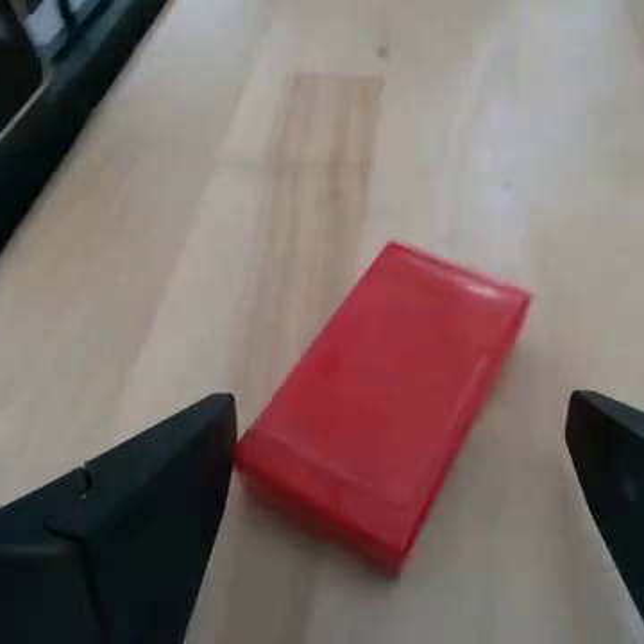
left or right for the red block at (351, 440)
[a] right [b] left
[b]
